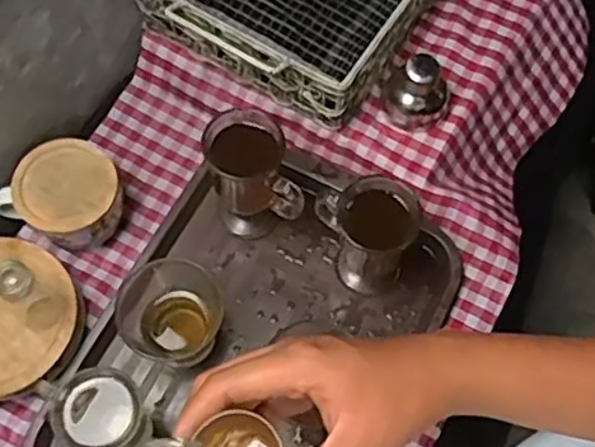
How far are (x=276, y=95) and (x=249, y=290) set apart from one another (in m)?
0.207

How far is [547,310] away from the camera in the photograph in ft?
4.926

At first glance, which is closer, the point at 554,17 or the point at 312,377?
the point at 312,377

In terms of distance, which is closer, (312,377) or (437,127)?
(312,377)

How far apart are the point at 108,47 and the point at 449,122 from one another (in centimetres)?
37.5

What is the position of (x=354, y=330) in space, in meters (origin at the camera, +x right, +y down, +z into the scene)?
(0.058, 0.110, 0.757)

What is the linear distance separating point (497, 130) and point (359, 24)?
0.651 feet

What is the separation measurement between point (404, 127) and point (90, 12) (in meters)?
0.340

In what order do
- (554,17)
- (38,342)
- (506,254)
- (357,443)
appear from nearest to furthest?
(357,443) < (38,342) < (506,254) < (554,17)

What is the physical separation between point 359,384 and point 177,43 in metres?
0.550

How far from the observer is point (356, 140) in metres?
0.783

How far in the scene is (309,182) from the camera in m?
0.799

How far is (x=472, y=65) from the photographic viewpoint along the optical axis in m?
0.821

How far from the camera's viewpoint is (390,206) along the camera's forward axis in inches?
26.28

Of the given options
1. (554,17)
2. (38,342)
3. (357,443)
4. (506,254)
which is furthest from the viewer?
(554,17)

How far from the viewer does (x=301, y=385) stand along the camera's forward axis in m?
0.356

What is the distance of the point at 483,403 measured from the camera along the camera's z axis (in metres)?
0.391

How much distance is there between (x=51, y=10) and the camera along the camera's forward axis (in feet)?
2.293

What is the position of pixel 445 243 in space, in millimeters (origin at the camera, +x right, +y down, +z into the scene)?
(156, 21, 778)

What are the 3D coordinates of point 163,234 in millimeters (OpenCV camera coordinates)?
(-141, 12, 787)

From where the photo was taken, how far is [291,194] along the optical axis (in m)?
0.697

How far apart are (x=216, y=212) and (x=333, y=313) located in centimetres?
16.4

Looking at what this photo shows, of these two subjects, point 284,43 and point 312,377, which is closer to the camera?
point 312,377
